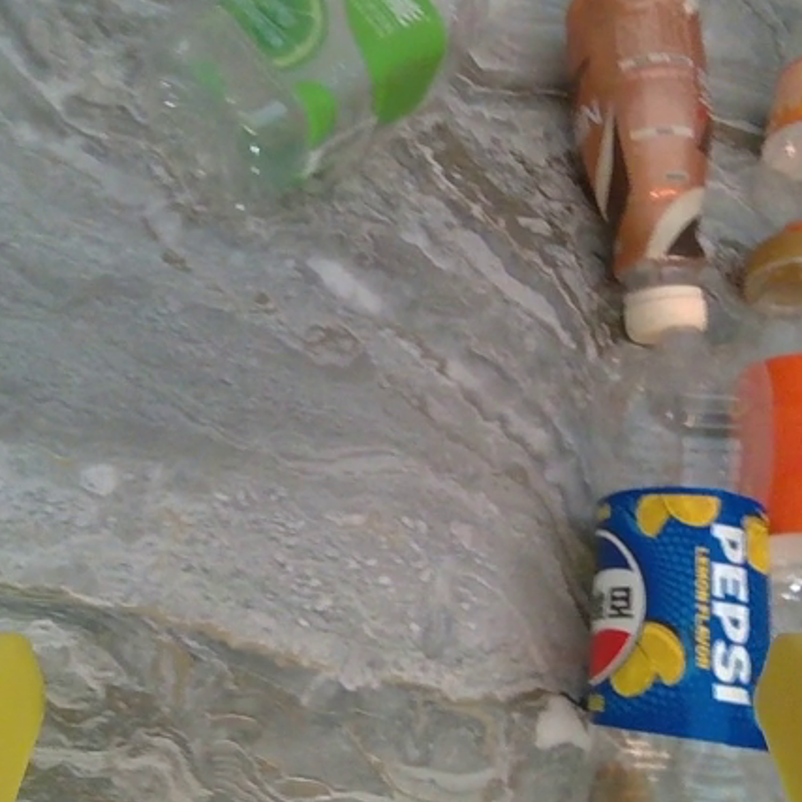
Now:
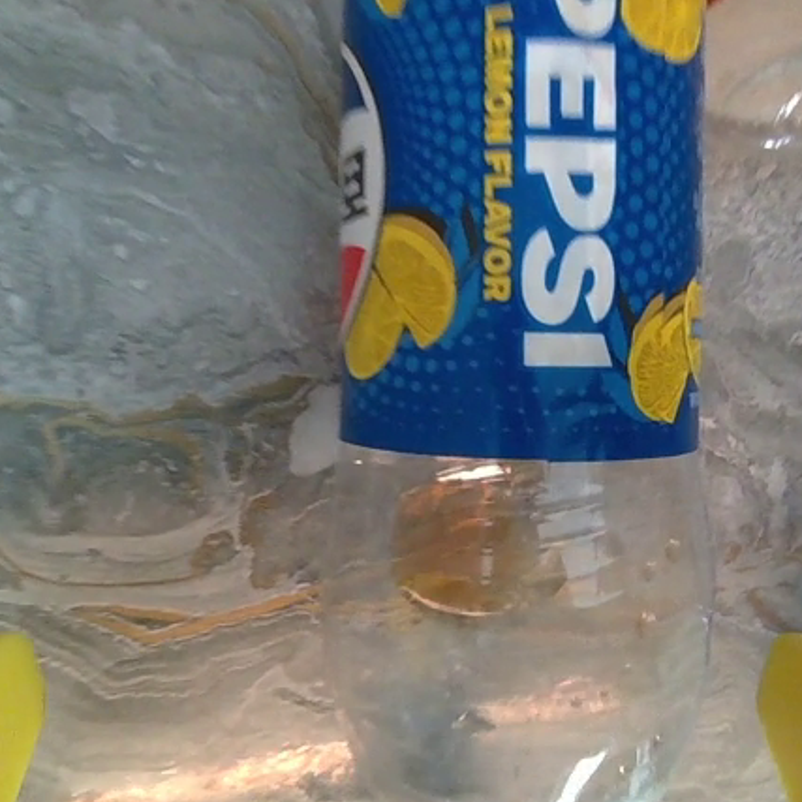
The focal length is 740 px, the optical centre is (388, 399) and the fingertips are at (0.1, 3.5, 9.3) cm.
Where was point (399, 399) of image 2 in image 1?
[653, 708]
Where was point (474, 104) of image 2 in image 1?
[690, 583]
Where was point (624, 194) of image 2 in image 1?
[750, 629]
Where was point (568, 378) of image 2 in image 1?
[733, 708]
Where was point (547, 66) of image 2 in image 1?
[720, 573]
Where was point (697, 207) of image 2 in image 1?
[770, 631]
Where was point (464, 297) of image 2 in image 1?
[688, 665]
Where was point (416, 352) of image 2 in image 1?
[663, 686]
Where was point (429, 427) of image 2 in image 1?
[671, 723]
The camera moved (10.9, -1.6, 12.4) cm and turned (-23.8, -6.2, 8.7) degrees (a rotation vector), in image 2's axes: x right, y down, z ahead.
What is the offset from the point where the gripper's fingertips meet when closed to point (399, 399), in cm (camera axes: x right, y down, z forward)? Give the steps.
In image 1: (653, 708)
Lens distortion: small
Without the rotation = (653, 708) rotated by (23.8, 6.2, -8.7) degrees = (746, 344)
Disparity in x = 746 − 399 = 347 px
Pixels from centre = 746 − 388 = 358 px
Depth = (focal length × move right − pixels from centre × move ahead) / disparity = (740 × 10.9 − 358 × 12.4) / 347 = (8066 − 4439.2) / 347 = 3626.8 / 347 = 10.5 cm
Right of the camera = (x − centre x) × depth / focal length = (399 − 388) × 10.5 / 740 = 0.2 cm
Down from the camera = (y − centre y) × depth / focal length = (399 − 399) × 10.5 / 740 = 0.0 cm
Offset = (right, down, depth) − fingertips = (0.2, 0.0, 10.5) − (0.1, 3.5, 9.3) = (0.1, -3.5, 1.2) cm
Between the fingers? no
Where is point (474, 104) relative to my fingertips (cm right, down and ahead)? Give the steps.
In image 1: (690, 583)
Lens distortion: small
Without the rotation = (690, 583) rotated by (23.8, 6.2, -8.7) degrees = (790, 216)
Disparity in x = 790 − 474 = 316 px
Pixels from centre = 790 − 388 = 402 px
Depth = (focal length × move right − pixels from centre × move ahead) / disparity = (740 × 10.9 − 402 × 12.4) / 316 = (8066 − 4984.8) / 316 = 3081.2 / 316 = 9.8 cm
Right of the camera = (x − centre x) × depth / focal length = (474 − 388) × 9.8 / 740 = 1.1 cm
Down from the camera = (y − centre y) × depth / focal length = (104 − 399) × 9.8 / 740 = -3.9 cm
Offset = (right, down, depth) − fingertips = (1.1, -3.9, 9.8) − (0.1, 3.5, 9.3) = (1.0, -7.4, 0.5) cm
Between the fingers? no
